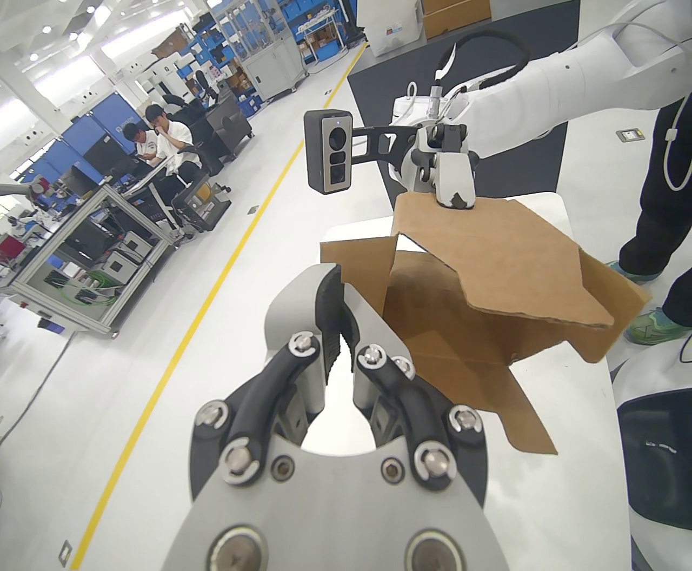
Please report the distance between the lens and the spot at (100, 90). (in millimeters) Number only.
4928
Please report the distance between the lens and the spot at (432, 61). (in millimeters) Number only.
836
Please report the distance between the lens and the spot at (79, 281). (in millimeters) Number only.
2263
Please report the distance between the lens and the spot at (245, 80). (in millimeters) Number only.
5429
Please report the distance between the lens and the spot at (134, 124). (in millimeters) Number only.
3262
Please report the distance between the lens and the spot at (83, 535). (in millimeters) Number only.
1340
